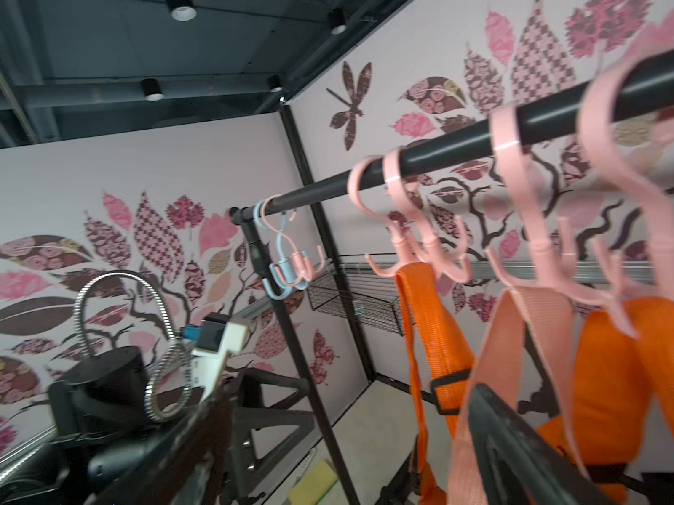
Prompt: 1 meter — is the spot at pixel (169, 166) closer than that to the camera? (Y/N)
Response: Y

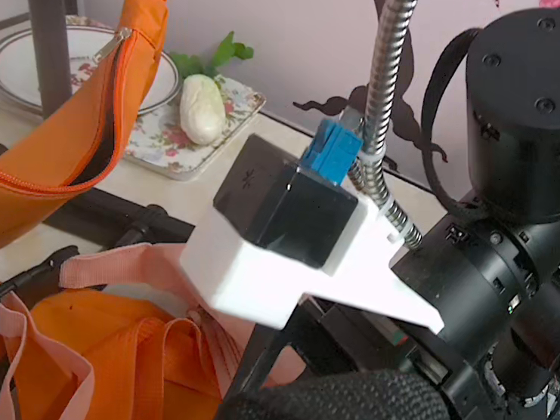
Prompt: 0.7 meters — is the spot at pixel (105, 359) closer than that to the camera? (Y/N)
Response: Y

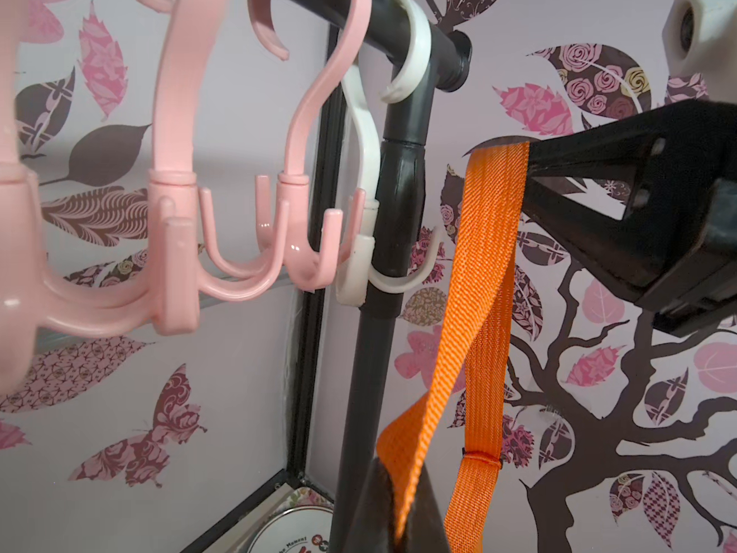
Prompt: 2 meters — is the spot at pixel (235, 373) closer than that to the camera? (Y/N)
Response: Y

